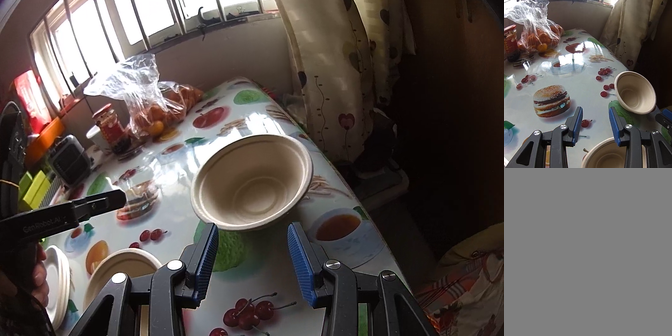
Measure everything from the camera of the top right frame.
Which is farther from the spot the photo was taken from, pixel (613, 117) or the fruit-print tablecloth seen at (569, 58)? The fruit-print tablecloth seen at (569, 58) is farther.
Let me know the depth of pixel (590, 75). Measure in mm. Roughly 282 millimetres from the viewpoint.
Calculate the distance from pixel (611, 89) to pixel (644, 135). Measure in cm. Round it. Estimated: 20 centimetres.
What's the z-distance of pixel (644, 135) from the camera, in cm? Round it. 6 centimetres, roughly.
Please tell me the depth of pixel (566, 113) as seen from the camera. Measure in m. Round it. I'd say 0.20 metres.
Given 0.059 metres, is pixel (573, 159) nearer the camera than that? no
